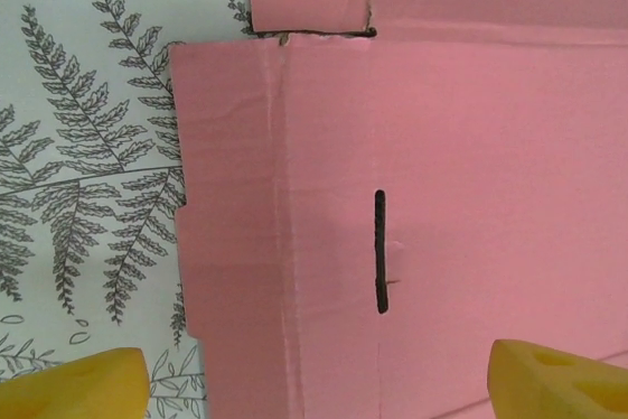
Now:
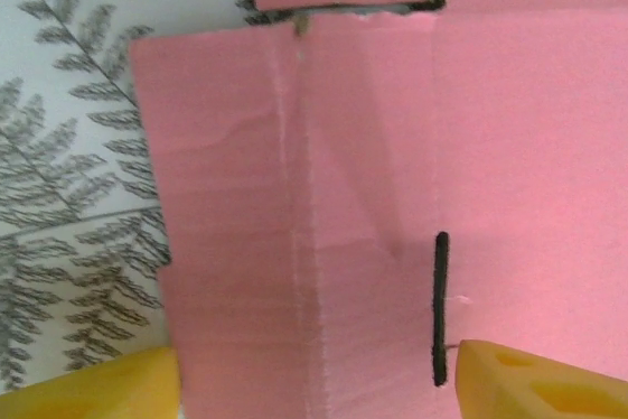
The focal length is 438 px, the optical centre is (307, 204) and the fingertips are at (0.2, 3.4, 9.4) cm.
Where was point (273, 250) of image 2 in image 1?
[260, 192]
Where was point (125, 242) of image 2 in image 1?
[156, 190]
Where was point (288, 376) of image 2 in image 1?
[268, 290]
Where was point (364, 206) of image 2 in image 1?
[325, 167]
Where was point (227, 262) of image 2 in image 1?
[226, 202]
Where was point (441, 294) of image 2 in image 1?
[382, 239]
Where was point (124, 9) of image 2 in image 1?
[168, 29]
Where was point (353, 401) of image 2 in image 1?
[316, 315]
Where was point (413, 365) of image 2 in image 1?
[362, 292]
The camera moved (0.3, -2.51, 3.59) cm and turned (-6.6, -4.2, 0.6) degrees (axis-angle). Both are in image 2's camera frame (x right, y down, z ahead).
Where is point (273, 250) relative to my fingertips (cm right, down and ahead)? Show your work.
In image 1: (260, 192)
Lens distortion: small
With the camera's turn undone = (260, 192) rotated by (6.6, 4.2, -0.6) degrees = (292, 142)
Disparity in y = 142 - 250 = -108 px
Pixels from centre = 142 - 204 = -62 px
Depth = (focal length * move down - pixels from centre * move ahead) / disparity = (438 * (-2.51) - (-62) * 3.59) / (-108) = (-1099.38 - (-222.58)) / (-108) = -876.8 / (-108) = 8.1 cm
Right of the camera = (x - centre x) * depth / focal length = (273 - 307) * 8.1 / 438 = -0.6 cm
Down from the camera = (y - centre y) * depth / focal length = (250 - 204) * 8.1 / 438 = 0.9 cm
From the fingertips = (right, down, depth) - fingertips = (-0.6, 0.9, 8.1) - (0.2, 3.4, 9.4) = (-0.8, -2.5, -1.3) cm
If I closed now, would that point be between the fingertips? no
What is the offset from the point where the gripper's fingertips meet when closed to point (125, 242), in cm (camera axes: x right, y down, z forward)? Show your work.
In image 1: (156, 190)
Lens distortion: small
With the camera's turn undone = (156, 190) rotated by (6.6, 4.2, -0.6) degrees = (189, 141)
Disparity in y = 141 - 242 = -101 px
Pixels from centre = 141 - 204 = -63 px
Depth = (focal length * move down - pixels from centre * move ahead) / disparity = (438 * (-2.51) - (-63) * 3.59) / (-101) = (-1099.38 - (-226.17)) / (-101) = -873.21 / (-101) = 8.6 cm
Right of the camera = (x - centre x) * depth / focal length = (125 - 307) * 8.6 / 438 = -3.6 cm
Down from the camera = (y - centre y) * depth / focal length = (242 - 204) * 8.6 / 438 = 0.7 cm
From the fingertips = (right, down, depth) - fingertips = (-3.6, 0.7, 8.6) - (0.2, 3.4, 9.4) = (-3.8, -2.7, -0.8) cm
If I closed now, would that point be between the fingertips? no
